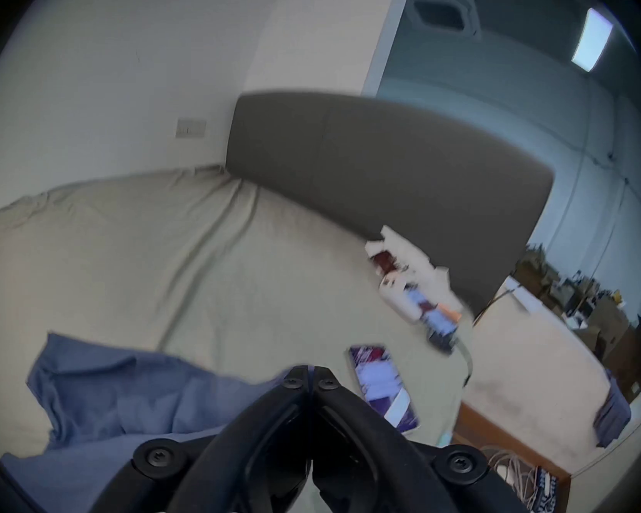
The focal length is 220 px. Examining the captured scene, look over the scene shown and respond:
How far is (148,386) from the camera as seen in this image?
0.168 m

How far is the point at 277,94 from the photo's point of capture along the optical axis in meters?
0.831

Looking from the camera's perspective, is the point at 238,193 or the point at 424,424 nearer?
the point at 424,424

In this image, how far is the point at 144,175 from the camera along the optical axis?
837mm

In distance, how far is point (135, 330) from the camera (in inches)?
8.94

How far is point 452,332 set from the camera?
42.4 centimetres

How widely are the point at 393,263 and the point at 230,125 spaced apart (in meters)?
1.238

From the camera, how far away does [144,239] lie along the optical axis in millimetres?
415

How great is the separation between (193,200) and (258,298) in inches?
20.95

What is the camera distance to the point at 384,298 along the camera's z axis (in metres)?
0.484

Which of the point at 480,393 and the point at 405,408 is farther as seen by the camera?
the point at 480,393

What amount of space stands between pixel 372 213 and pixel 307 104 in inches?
20.58

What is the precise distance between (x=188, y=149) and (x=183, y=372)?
1.259 metres

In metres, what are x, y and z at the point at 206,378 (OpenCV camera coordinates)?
(-0.138, 0.146, 0.214)

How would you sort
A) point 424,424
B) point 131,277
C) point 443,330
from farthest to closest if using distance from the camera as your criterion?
point 443,330
point 131,277
point 424,424

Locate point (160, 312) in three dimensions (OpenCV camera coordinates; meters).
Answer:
(-0.249, 0.083, 0.273)

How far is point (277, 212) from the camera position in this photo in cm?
75.5

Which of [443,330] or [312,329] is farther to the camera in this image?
[443,330]

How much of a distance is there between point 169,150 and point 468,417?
1988 millimetres

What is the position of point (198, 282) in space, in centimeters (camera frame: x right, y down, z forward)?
(-22.3, 4.5, 36.0)

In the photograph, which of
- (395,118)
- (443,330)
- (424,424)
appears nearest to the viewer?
(424,424)

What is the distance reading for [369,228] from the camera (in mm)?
720

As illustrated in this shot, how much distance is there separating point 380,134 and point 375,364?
0.643 meters
